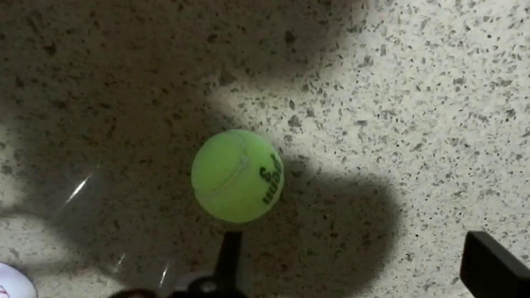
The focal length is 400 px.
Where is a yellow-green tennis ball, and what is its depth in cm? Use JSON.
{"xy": [237, 166], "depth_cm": 26.7}
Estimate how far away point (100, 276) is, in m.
0.395
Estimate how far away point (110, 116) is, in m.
0.310
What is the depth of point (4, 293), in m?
0.373
